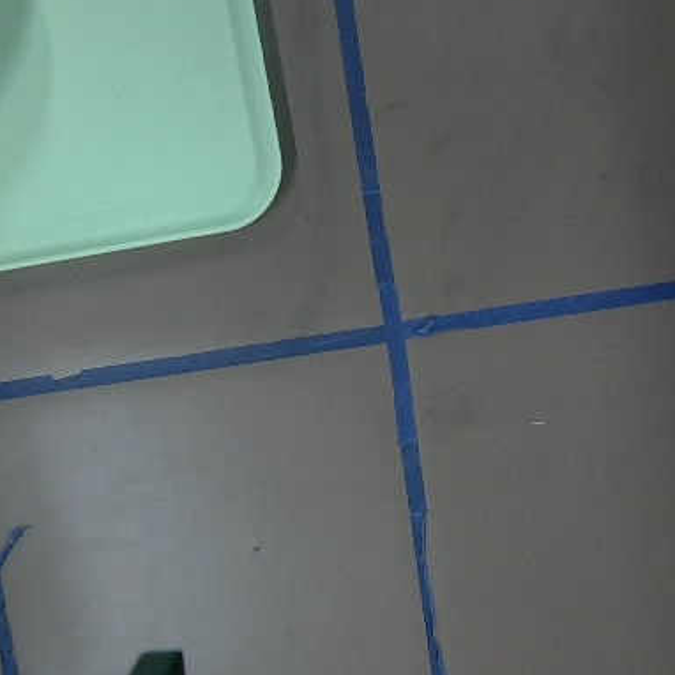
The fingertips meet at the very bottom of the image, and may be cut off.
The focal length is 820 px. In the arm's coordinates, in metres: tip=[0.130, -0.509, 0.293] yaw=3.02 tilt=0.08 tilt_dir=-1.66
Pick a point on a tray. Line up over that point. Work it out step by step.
Tray: pixel (105, 124)
Where the gripper would land: (397, 459)
Gap right in the picture ≈ -0.154 m
Gap up in the picture ≈ 0.186 m
Picture right, in the arm's axes = (cos(yaw), sin(yaw)) = (cos(3.02), sin(3.02)) = (-0.993, 0.121)
Picture up, in the arm's axes = (-sin(yaw), cos(yaw)) = (-0.121, -0.993)
Move = gap right × picture right + gap up × picture up = -0.154 × (-0.993, 0.121) + 0.186 × (-0.121, -0.993) = (0.130, -0.203) m
Target = tip + move = (0.130, -0.509) + (0.130, -0.203) = (0.260, -0.712) m
Distance to move = √(0.130² + (-0.203)²) = 0.241 m
Lined up before the move (within 0.02 m)? 0.241 ≥ 0.02, so no
